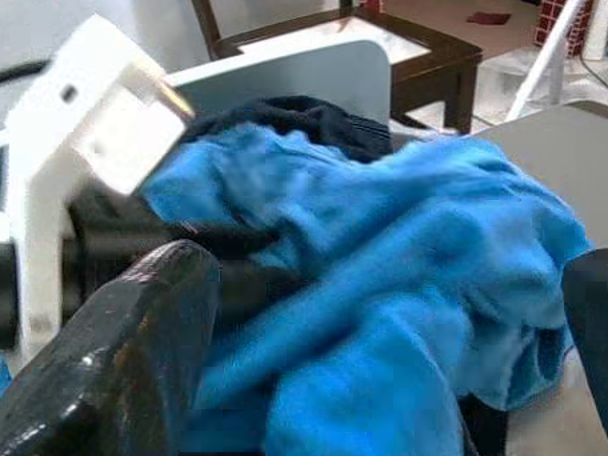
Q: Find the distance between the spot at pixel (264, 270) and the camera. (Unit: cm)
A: 22.6 centimetres
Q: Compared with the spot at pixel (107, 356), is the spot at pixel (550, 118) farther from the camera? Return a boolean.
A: True
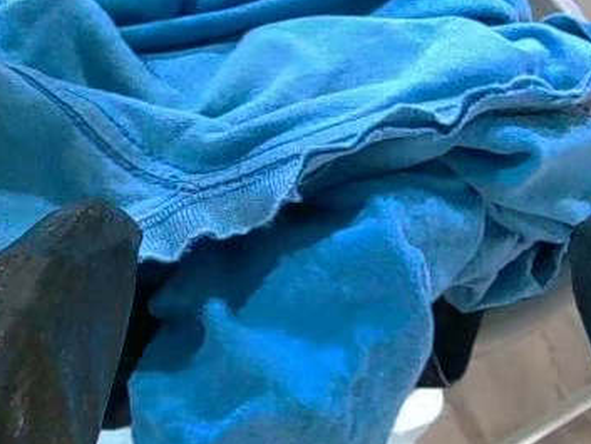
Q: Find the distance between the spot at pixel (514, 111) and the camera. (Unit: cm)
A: 17.1 centimetres
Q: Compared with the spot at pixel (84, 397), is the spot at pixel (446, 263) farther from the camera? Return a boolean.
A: True
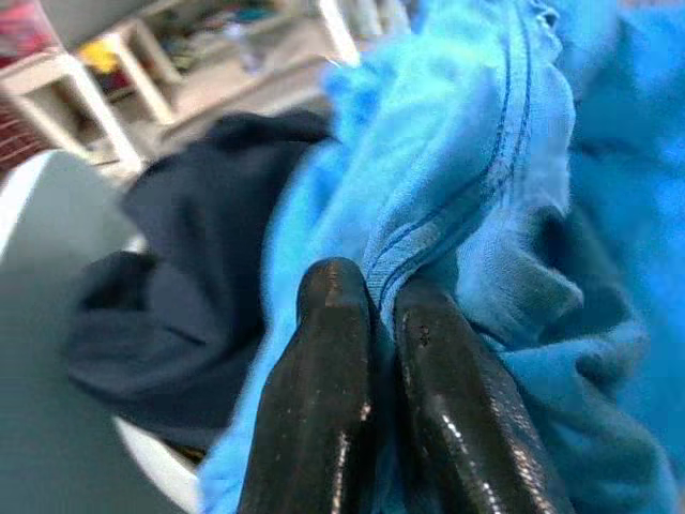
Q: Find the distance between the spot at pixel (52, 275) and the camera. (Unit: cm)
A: 26.3 centimetres
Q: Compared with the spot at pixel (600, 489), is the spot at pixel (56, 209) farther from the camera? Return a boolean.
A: True
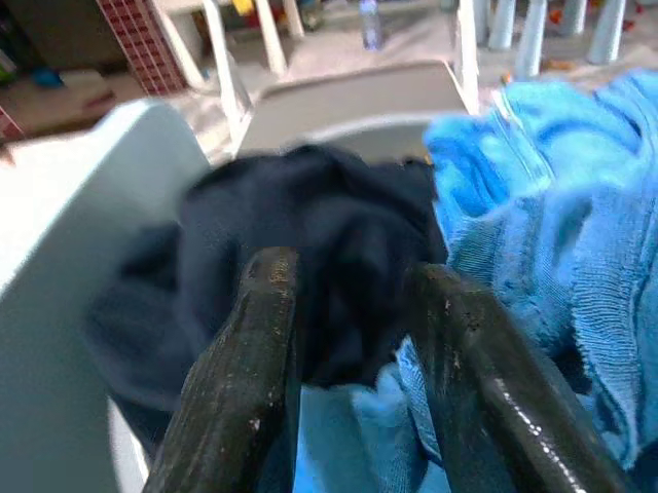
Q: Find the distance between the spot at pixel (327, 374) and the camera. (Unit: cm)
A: 14.5 centimetres
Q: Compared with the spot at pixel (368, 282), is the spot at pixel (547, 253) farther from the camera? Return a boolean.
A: False
